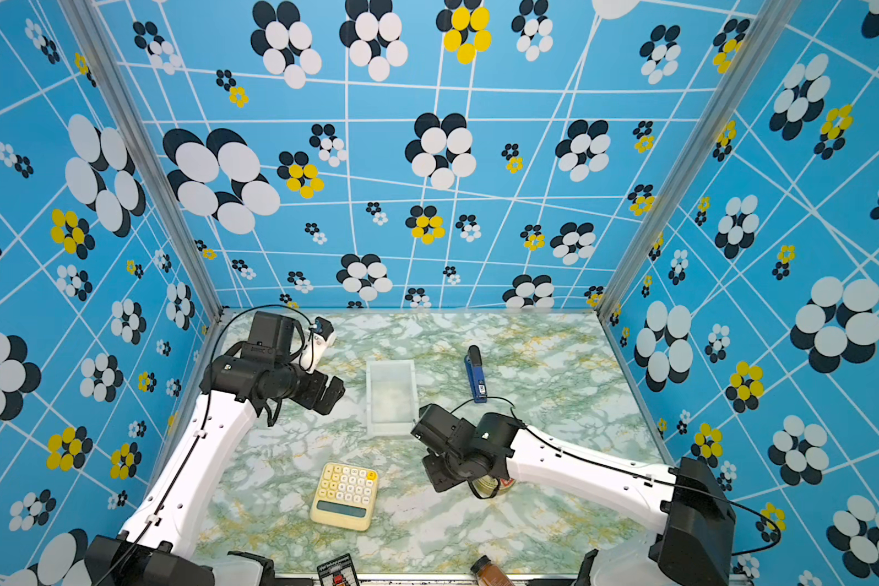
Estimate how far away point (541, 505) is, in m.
0.862
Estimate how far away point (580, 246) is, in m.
1.088
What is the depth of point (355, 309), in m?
1.268
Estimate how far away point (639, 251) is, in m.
1.060
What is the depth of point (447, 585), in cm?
78.0
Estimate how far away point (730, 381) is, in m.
0.808
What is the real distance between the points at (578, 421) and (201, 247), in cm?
107.1
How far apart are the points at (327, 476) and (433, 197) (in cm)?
70.0
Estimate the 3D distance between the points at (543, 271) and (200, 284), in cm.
99.3
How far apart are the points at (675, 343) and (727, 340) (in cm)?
14.3
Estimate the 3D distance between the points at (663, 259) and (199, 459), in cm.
111.8
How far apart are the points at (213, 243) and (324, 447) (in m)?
0.616
